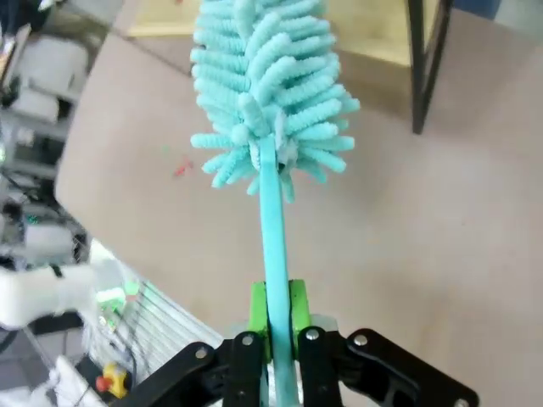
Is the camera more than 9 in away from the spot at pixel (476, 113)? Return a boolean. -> True
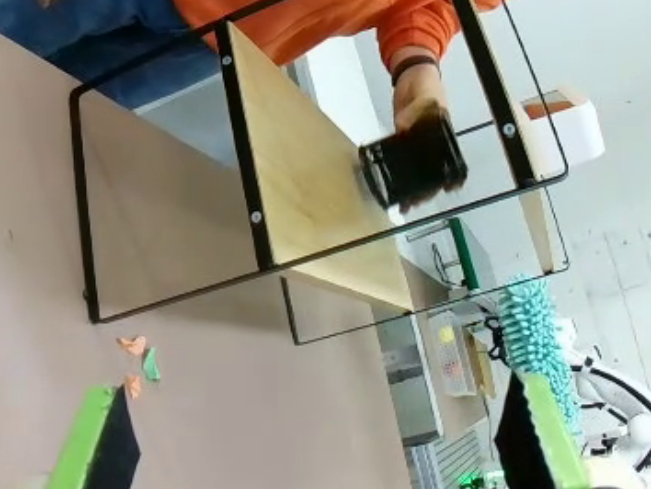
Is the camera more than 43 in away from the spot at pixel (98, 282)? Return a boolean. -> False
